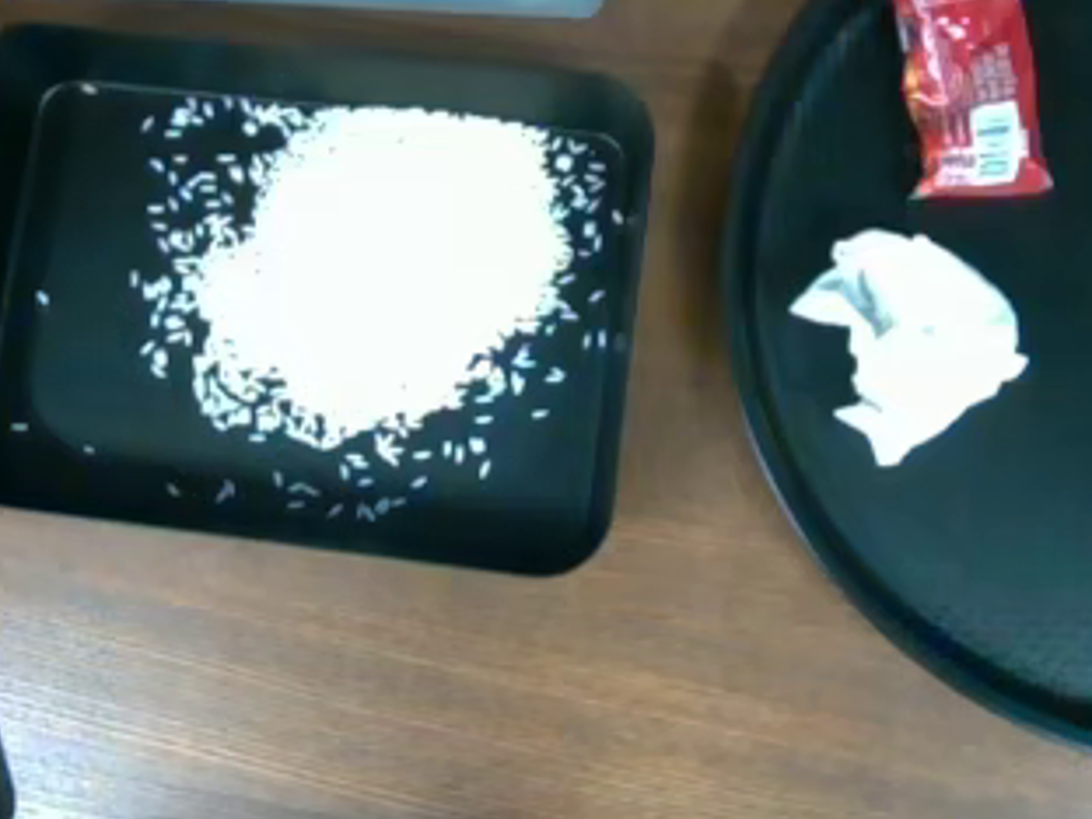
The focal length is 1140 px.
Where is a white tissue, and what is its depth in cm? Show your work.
Position in the image: (901, 292)
Edges: (840, 241), (962, 412)
Span in pixels = sqrt((962 - 840)^2 + (412 - 241)^2) = 210 px
Real span ≈ 7.9 cm
Depth = focal length * real span / span in pixels = 1140 * 7.9 / 210 = 42.9 cm
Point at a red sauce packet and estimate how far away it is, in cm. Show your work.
Position in the image: (964, 36)
Edges: (908, 58), (1025, 37)
Span in pixels = sqrt((1025 - 908)^2 + (58 - 37)^2) = 119 px
Real span ≈ 4.5 cm
Depth = focal length * real span / span in pixels = 1140 * 4.5 / 119 = 43.1 cm
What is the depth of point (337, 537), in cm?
44.5
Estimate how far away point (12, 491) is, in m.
0.455
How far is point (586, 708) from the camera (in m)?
0.432
